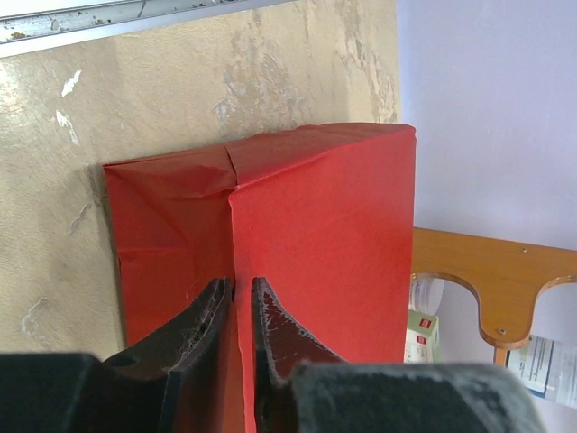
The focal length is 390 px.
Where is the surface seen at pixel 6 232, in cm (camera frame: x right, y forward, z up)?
(-12.0, 15.6, -0.7)

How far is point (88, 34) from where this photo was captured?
0.598 feet

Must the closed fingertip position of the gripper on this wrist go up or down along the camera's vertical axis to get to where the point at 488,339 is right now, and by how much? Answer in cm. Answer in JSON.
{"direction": "down", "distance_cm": 9.1}

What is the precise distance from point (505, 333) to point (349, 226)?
0.252 meters

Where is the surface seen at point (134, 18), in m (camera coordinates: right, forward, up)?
(-0.088, 0.216, 0.113)

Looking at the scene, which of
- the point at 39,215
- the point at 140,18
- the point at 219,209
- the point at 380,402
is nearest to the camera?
the point at 380,402

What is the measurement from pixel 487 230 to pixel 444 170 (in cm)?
10.1

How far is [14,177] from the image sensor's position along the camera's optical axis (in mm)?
156

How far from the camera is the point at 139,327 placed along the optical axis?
0.653 feet

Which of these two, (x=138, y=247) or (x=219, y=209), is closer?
(x=219, y=209)

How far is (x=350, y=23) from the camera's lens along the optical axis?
1.241 ft

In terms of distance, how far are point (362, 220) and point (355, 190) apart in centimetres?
2.3

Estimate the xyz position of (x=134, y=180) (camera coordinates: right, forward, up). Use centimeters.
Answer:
(-6.9, 16.9, 1.6)

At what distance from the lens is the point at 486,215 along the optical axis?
543 millimetres

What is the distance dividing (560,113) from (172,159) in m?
0.451

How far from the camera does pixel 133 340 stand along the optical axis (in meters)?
0.206

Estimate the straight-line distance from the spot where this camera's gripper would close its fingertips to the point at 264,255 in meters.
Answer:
0.015

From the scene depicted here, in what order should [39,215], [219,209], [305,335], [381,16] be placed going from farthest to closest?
[381,16] > [39,215] > [219,209] > [305,335]

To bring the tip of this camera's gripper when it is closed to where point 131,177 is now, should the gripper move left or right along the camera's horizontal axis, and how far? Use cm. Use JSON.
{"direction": "left", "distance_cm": 5.3}

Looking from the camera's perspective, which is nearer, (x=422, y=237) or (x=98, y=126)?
(x=98, y=126)

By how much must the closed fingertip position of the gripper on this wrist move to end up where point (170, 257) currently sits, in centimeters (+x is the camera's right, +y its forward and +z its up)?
(-3.3, 1.9, 0.7)

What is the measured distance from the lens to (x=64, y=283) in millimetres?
179

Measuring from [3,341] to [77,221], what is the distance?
0.200 feet

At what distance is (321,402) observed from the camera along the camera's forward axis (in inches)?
1.22

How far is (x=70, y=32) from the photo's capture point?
0.186m

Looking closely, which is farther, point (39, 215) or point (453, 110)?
point (453, 110)

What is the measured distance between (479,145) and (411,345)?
27.5cm
